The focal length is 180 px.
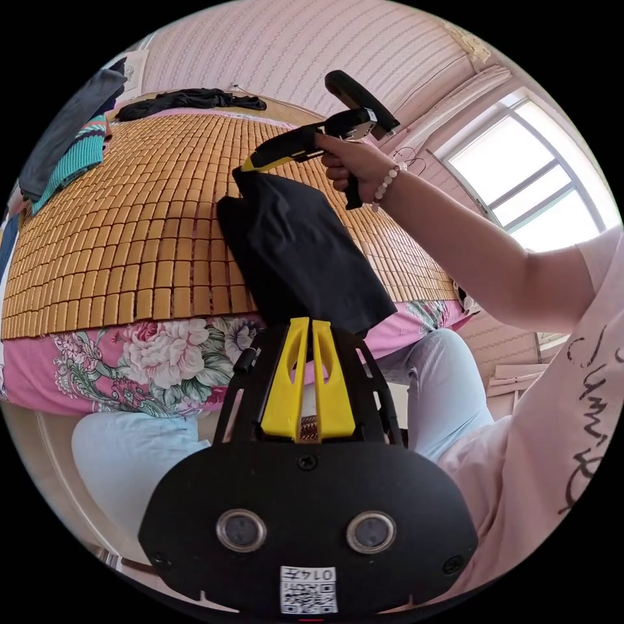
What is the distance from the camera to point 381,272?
436 millimetres

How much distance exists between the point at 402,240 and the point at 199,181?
2.063 ft

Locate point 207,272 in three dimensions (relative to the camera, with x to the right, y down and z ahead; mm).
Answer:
(-150, -66, 230)

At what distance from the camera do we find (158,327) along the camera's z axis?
0.578ft

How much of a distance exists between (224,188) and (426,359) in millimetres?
633

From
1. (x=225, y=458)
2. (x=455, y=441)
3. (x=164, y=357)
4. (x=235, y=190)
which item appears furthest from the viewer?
(x=235, y=190)

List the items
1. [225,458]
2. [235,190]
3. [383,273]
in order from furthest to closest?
1. [383,273]
2. [235,190]
3. [225,458]

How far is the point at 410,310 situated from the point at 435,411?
264mm

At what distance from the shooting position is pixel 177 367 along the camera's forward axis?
180 mm

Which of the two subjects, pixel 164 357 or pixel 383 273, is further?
pixel 383 273

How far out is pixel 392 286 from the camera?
1.433 feet

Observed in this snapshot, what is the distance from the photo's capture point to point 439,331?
49.1cm

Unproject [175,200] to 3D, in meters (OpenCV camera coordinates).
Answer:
(-0.242, -0.208, 0.225)

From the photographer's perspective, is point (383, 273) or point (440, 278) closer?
point (383, 273)

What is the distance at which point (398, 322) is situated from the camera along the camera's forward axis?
41.6 centimetres

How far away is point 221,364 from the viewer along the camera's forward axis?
0.21 metres

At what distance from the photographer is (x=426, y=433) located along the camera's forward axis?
0.955ft

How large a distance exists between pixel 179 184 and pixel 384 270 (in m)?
0.51

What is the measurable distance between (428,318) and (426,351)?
0.11m

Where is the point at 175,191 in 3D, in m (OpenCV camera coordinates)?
(-0.257, -0.237, 0.230)

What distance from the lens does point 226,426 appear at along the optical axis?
0.06m

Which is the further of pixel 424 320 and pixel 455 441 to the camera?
pixel 424 320

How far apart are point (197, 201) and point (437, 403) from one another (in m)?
0.63
